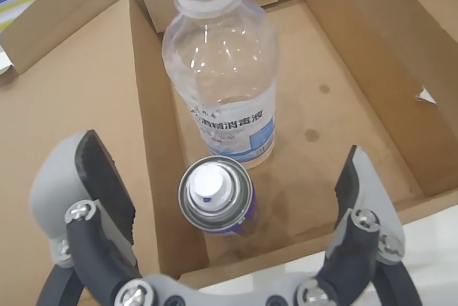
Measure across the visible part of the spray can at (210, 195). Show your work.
Actual span: about 4.3 cm
Endpoints: (178, 195), (254, 195)
Apparent span = 254 - 178 = 76 px
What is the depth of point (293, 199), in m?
0.219
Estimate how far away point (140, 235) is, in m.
0.163
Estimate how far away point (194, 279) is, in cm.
14.7
